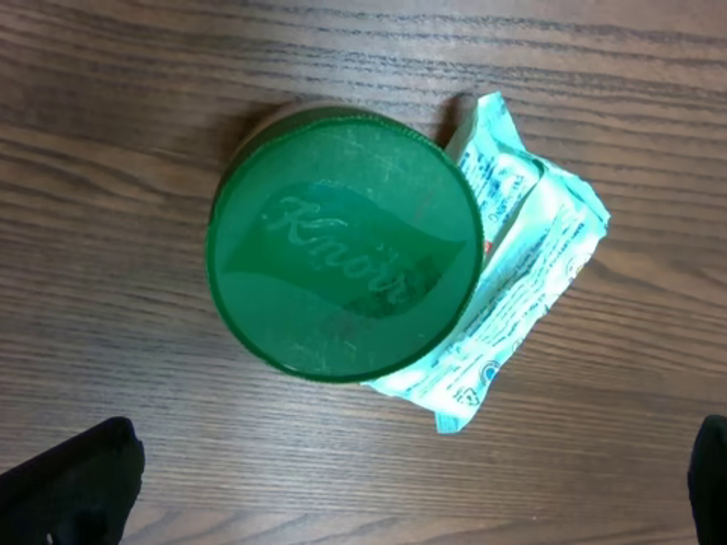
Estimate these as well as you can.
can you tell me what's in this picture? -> a round container with a green knorr lid sits next to a crumpled light teal packet on a brown wood-grain surface, with black gripper tips at the lower edges.
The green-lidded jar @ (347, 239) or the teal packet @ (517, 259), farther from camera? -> teal packet
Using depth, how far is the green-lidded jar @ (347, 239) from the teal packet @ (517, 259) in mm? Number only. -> 89
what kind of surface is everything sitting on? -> a dark brown wood-grain surface
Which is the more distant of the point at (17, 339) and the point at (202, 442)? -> point at (202, 442)
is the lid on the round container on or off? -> the lid is on, so it's shut.
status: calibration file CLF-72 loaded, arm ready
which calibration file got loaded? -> CLF-72
